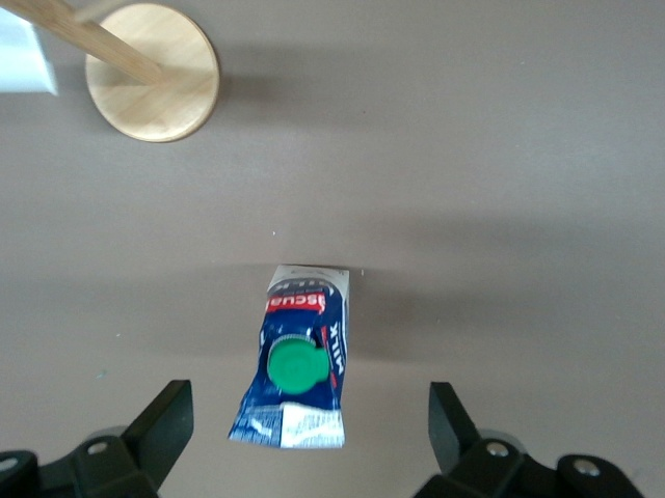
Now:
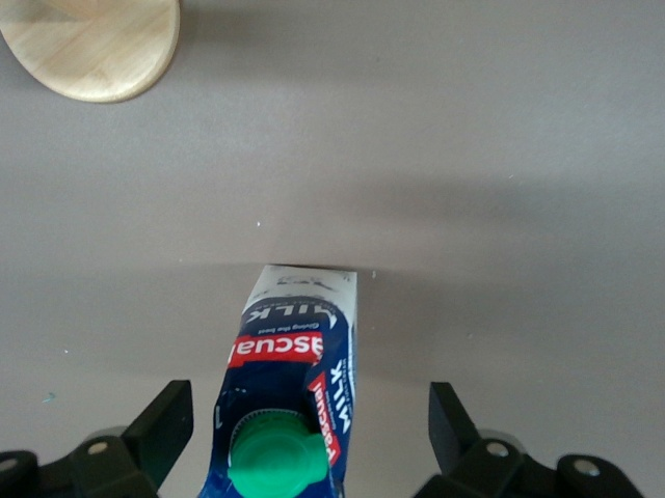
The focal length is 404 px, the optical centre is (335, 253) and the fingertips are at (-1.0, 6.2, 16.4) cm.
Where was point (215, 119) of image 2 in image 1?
[243, 154]
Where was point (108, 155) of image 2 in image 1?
[161, 180]
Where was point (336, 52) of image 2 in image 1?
[333, 106]
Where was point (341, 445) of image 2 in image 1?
[337, 381]
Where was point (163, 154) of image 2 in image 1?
[203, 180]
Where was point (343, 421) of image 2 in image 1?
[338, 366]
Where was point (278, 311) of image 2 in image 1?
[295, 285]
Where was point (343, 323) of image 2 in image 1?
[339, 297]
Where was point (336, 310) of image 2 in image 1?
[334, 287]
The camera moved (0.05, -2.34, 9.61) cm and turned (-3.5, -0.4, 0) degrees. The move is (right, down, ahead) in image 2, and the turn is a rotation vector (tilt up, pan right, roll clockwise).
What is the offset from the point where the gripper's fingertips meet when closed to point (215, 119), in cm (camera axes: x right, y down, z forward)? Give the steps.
In image 1: (243, 154)
Lens distortion: small
Without the rotation = (243, 154) rotated by (3.5, 0.4, 0) degrees = (244, 128)
Shift in x = 244 - 215 = 29 px
Pixels from centre = 244 - 335 = -91 px
Depth = (focal length * move right - pixels from centre * move ahead) / shift = (404 * 0.05 - (-91) * 9.61) / 29 = (20.2 - (-874.51)) / 29 = 894.71 / 29 = 30.9 cm
Right of the camera = (x - centre x) * depth / focal length = (215 - 335) * 30.9 / 404 = -9.2 cm
Down from the camera = (y - centre y) * depth / focal length = (119 - 253) * 30.9 / 404 = -10.2 cm
From the fingertips = (right, down, depth) - fingertips = (-9.2, -10.2, 30.9) - (-1.0, 6.2, 16.4) = (-8.2, -16.4, 14.5) cm
If I closed now, would that point be between the fingertips? no
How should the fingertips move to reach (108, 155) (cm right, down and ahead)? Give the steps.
In image 1: (161, 180)
Lens distortion: small
Without the rotation = (161, 180) rotated by (3.5, 0.4, 0) degrees = (162, 154)
Shift in x = 162 - 108 = 54 px
Pixels from centre = 162 - 335 = -173 px
Depth = (focal length * move right - pixels from centre * move ahead) / shift = (404 * 0.05 - (-173) * 9.61) / 54 = (20.2 - (-1662.53)) / 54 = 1682.73 / 54 = 31.2 cm
Right of the camera: about -17.8 cm
Down from the camera: about -7.7 cm
From the fingertips = (right, down, depth) - fingertips = (-17.8, -7.7, 31.2) - (-1.0, 6.2, 16.4) = (-16.8, -13.9, 14.8) cm
If I closed now, would that point be between the fingertips? no
